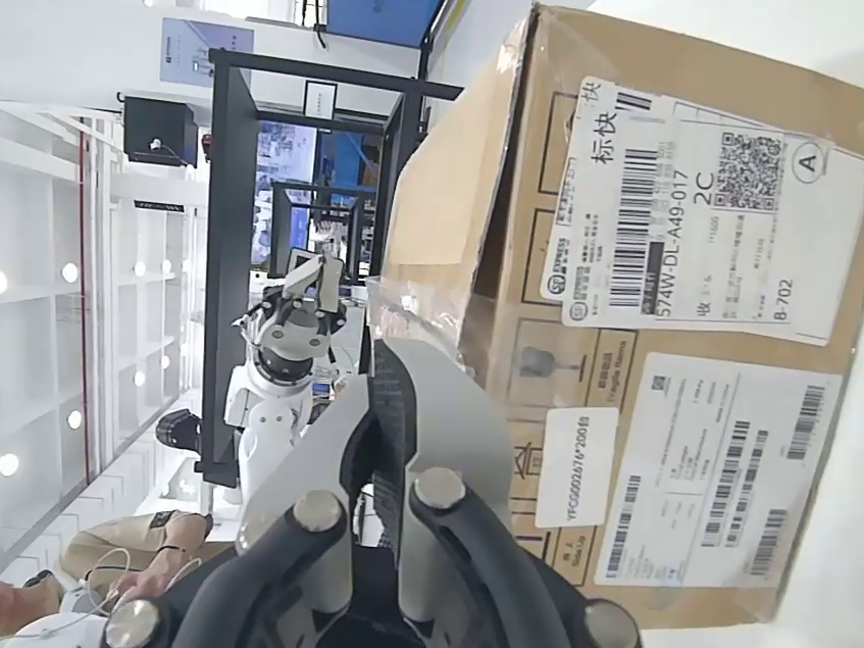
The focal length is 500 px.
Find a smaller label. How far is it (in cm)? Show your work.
Pixel: (577, 439)
Edges: (570, 525), (583, 408)
Apparent size = sqrt((583 - 570)**2 + (525 - 408)**2) = 118 px
True size ~ 4.7 cm
Depth = focal length * true size / apparent size = 500 * 4.7 / 118 = 19.9 cm
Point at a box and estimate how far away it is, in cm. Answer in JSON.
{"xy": [637, 229], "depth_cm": 17.2}
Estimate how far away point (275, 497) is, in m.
0.092
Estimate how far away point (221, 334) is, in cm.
92.5
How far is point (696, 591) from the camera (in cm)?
20.7
